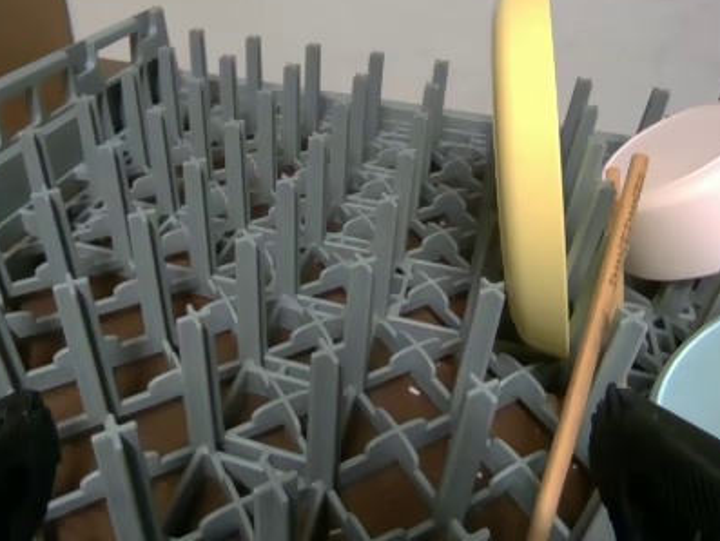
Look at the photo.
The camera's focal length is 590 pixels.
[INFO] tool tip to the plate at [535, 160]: 14.3 centimeters
